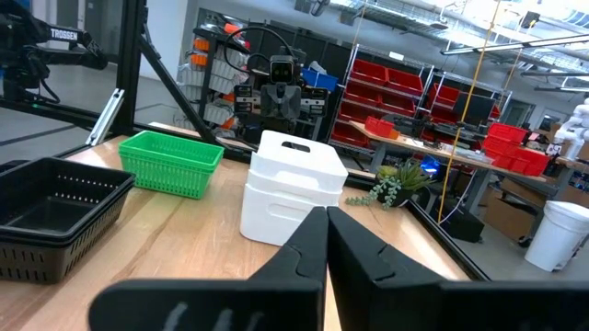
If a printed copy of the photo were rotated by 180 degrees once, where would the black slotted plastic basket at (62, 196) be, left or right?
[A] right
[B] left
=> A
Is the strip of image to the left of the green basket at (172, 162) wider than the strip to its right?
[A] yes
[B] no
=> B
